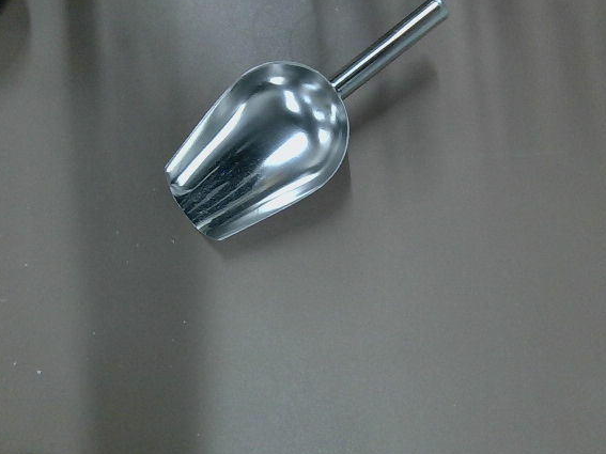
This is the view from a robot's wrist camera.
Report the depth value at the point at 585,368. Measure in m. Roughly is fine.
0.38m.
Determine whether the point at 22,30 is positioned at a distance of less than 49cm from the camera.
yes
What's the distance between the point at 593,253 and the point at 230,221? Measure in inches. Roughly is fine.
Roughly 11in.
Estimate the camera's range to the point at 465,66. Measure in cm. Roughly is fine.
39cm.
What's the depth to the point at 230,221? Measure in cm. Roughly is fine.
Depth: 37cm.
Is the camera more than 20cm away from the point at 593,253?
yes
